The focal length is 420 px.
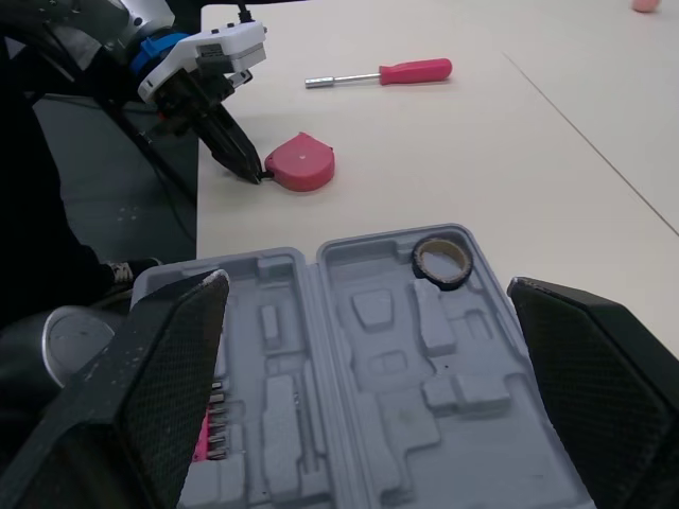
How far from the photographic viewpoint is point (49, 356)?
1.033 ft

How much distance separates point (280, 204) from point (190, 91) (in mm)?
114

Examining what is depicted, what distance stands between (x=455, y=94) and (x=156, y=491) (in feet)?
1.605

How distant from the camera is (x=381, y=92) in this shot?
473 millimetres

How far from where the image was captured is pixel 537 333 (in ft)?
0.296

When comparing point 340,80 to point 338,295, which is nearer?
point 338,295

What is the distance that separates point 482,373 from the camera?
0.252 m

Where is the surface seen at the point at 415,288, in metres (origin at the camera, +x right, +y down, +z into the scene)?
(0.051, 0.023, 0.290)

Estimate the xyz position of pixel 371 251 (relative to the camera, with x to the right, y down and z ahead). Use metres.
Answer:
(0.023, -0.004, 0.313)

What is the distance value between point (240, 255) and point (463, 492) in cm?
20.4

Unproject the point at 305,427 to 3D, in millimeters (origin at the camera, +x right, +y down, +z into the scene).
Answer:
(-20, 95, 230)

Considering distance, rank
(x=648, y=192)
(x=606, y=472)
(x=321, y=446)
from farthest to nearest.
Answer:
1. (x=648, y=192)
2. (x=321, y=446)
3. (x=606, y=472)

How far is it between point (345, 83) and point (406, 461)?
16.14 inches

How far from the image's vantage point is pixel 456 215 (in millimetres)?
351

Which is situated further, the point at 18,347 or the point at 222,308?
the point at 18,347

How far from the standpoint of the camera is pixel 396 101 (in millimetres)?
462

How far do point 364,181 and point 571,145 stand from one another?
0.718ft

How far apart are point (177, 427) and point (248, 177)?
328 mm

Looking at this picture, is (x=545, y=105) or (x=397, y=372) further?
(x=545, y=105)

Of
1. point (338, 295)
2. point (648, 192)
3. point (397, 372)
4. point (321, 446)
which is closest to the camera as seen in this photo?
point (321, 446)

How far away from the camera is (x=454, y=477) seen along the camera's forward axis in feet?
0.721

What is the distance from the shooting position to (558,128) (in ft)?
1.425

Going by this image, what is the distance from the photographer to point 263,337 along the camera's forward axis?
27.1 cm
